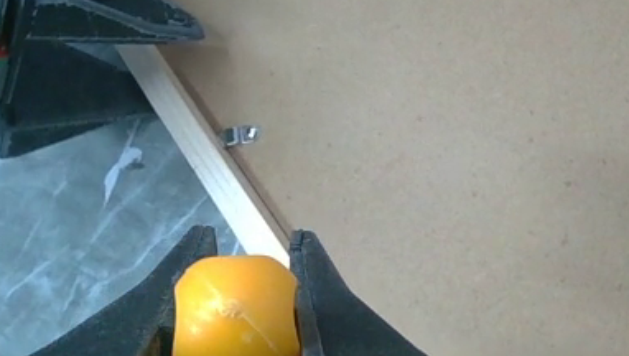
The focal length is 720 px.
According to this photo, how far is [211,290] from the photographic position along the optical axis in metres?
0.092

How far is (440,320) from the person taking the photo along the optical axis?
0.899ft

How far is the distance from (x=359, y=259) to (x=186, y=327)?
20.3 cm

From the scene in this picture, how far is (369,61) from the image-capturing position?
0.962 feet

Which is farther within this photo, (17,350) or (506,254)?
(17,350)

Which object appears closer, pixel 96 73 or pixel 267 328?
pixel 267 328

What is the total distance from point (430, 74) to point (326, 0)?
5.9 centimetres

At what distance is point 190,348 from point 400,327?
19.8 cm

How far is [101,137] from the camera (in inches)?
14.18

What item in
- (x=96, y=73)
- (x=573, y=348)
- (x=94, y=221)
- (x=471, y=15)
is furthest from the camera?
(x=94, y=221)

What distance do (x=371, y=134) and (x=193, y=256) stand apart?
0.592 ft

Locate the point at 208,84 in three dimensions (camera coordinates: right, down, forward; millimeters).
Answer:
(-49, -43, 326)

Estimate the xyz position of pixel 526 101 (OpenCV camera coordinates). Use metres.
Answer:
(0.078, -0.028, 0.267)

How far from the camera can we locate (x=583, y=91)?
0.842 ft

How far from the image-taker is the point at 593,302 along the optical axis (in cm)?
25.4

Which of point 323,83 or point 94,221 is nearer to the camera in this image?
point 323,83

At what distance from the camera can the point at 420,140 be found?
0.282m

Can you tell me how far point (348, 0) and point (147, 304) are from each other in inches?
8.86

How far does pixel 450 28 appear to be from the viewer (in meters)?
0.280

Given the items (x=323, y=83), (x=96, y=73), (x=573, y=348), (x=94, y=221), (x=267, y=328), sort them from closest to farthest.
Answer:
(x=267, y=328) < (x=573, y=348) < (x=323, y=83) < (x=96, y=73) < (x=94, y=221)

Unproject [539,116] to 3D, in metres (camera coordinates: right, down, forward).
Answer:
(0.082, -0.023, 0.265)

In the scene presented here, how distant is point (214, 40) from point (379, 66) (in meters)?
0.083

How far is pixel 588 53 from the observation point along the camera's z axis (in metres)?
0.257
